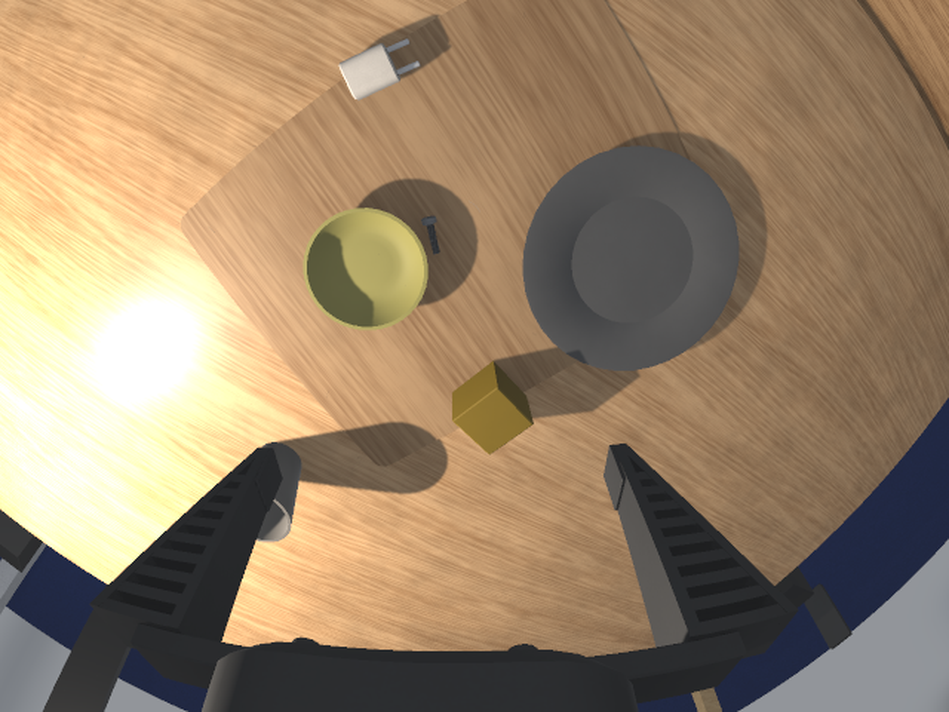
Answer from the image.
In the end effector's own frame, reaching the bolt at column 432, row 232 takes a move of 18 millimeters left, 8 millimeters up and 254 millimeters forward.
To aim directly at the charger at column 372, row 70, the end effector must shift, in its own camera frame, up.
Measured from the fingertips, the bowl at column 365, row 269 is 267 millimeters away.
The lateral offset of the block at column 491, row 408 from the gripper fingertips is 27 millimeters right.
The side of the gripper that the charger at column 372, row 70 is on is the left.
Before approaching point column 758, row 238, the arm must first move 271 millimeters right and 11 millimeters up.
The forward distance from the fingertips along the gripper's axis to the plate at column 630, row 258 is 262 millimeters.
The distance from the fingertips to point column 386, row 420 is 312 millimeters.
